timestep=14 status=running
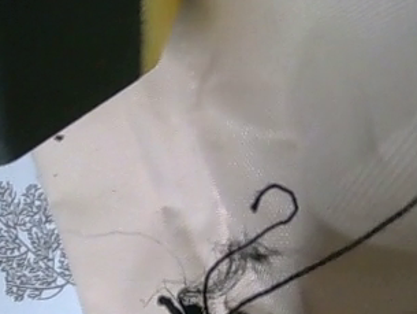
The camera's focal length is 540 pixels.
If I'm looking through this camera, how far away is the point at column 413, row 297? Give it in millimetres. Approx. 149 mm.
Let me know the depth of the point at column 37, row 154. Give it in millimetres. Approx. 212 mm.
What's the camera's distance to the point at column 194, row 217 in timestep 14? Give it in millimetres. Approx. 180 mm.
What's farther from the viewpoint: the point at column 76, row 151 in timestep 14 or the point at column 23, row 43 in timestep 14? The point at column 76, row 151 in timestep 14.
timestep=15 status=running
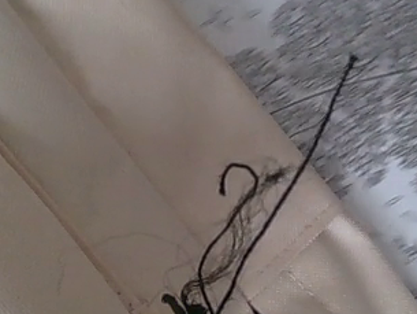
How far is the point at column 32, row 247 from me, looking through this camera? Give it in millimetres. Approx. 157 mm.
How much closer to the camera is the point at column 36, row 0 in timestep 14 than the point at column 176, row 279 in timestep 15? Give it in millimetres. 92 mm.
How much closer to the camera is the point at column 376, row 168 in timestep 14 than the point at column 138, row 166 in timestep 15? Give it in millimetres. 52 mm.
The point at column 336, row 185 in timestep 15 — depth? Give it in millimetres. Approx. 202 mm.
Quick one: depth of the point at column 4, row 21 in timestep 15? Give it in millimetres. Approx. 190 mm.
